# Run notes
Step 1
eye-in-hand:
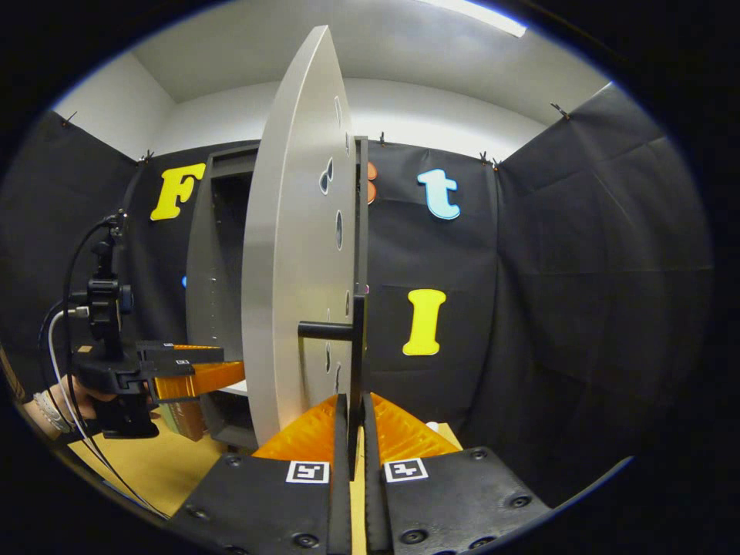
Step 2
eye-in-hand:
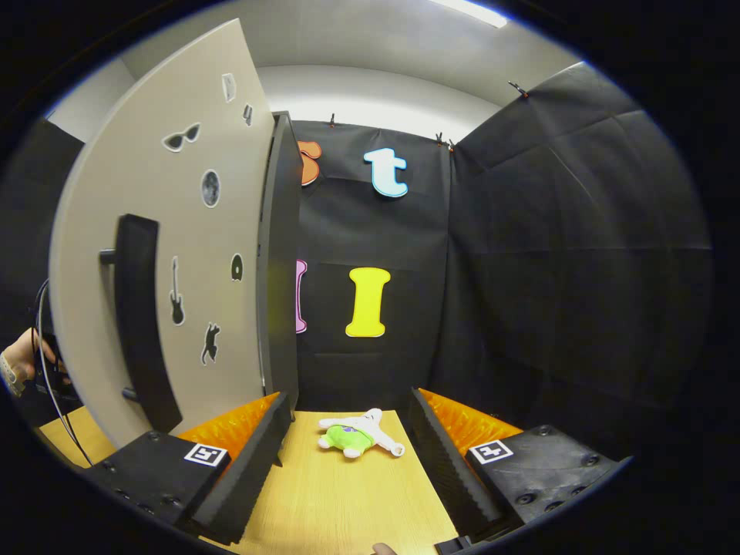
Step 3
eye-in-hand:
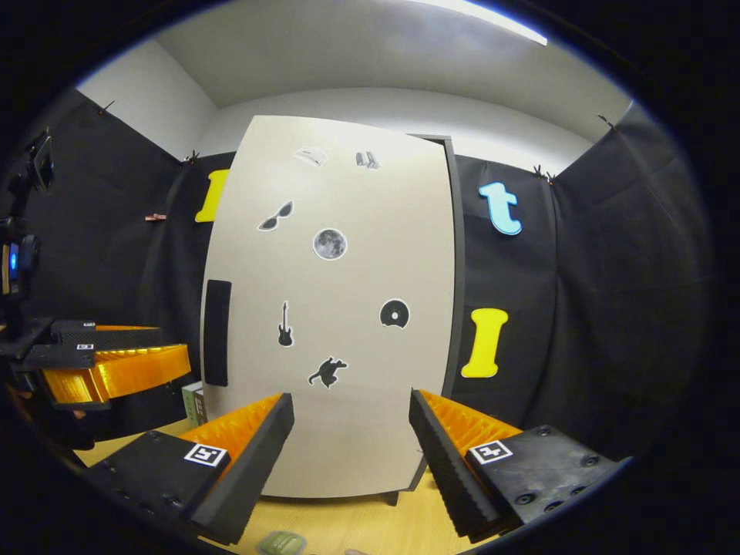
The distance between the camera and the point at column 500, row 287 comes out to 34.2cm.
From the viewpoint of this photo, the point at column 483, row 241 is 35.3cm away.
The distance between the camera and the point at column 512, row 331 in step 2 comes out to 26.9cm.
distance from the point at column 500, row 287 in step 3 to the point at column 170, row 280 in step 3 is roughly 61.5cm
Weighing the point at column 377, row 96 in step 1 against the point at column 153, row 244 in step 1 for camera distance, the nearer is the point at column 153, row 244 in step 1.
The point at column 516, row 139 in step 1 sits 45.0cm from the camera.
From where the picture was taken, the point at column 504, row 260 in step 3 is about 34.7cm away.
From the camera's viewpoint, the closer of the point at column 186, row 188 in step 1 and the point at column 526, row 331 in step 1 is the point at column 526, row 331 in step 1.
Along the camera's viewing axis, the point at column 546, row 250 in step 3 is 34.5cm out.
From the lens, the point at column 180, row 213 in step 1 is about 37.1cm away.
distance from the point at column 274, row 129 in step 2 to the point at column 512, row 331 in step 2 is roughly 35.1cm
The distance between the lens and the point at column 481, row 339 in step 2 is 32.5cm.
